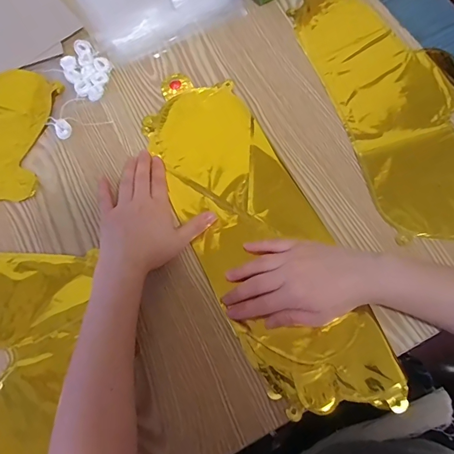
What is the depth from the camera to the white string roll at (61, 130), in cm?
47.7
